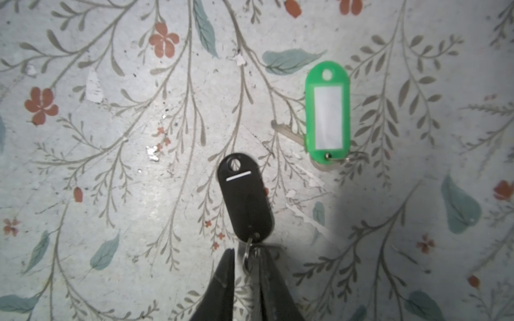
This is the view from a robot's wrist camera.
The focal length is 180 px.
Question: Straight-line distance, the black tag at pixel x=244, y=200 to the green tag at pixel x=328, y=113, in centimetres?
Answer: 6.1 centimetres

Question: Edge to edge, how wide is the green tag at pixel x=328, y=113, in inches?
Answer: 0.9 inches

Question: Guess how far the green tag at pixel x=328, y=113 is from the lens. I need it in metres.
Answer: 0.092 metres

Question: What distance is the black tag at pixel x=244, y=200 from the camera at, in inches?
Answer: 3.9 inches

